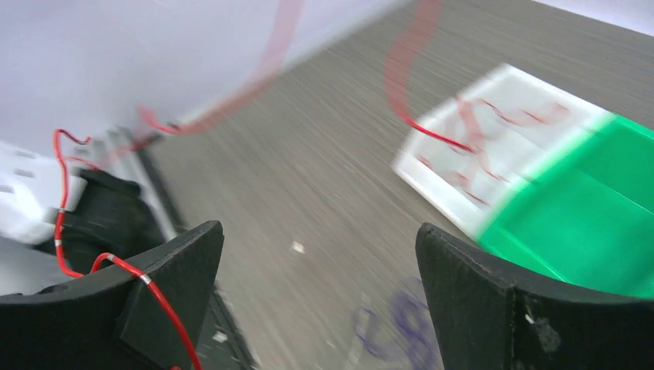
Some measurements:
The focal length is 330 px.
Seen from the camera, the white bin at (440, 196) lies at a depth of 35.8 centimetres.
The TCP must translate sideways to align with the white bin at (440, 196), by 13.0 centimetres to the right.
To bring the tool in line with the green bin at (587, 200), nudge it right.
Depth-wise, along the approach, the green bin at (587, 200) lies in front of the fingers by 13.9 centimetres.
